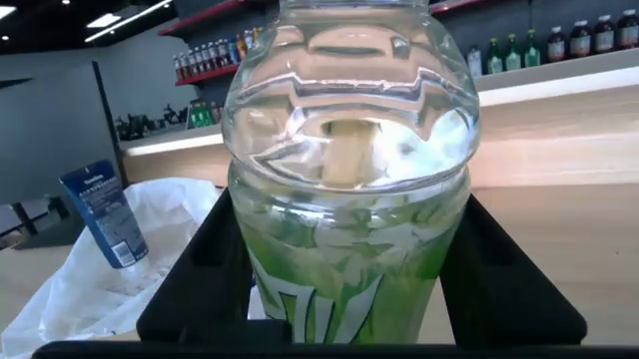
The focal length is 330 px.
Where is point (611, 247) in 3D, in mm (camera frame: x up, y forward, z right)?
(-72, 335, 307)

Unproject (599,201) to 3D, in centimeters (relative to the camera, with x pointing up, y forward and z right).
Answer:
(-2.9, 40.9, 36.0)

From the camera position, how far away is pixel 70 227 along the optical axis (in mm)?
882

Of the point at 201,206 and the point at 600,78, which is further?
the point at 201,206

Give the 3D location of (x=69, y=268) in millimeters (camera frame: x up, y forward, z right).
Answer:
(-137, 494, -375)

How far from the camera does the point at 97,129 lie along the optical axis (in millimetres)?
737

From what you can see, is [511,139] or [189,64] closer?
[511,139]

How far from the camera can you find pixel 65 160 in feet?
2.588

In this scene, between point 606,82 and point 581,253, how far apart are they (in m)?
0.179

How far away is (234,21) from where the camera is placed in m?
2.203

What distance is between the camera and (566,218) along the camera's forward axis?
39.4 cm

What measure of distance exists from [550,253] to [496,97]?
18.6 centimetres

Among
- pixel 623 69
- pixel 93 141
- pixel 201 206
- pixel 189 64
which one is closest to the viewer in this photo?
pixel 623 69

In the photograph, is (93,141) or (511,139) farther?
(93,141)

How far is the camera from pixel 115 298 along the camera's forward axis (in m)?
0.479

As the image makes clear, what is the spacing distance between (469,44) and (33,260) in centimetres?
197.7

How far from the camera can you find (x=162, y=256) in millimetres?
573

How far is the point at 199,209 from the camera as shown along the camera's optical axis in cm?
58.9

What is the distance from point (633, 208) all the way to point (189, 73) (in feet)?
8.392

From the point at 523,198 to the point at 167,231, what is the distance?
597mm

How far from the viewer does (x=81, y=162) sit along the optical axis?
2.545 ft

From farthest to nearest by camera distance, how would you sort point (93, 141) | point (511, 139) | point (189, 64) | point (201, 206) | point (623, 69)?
point (189, 64)
point (93, 141)
point (201, 206)
point (511, 139)
point (623, 69)

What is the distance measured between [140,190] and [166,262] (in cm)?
14.8
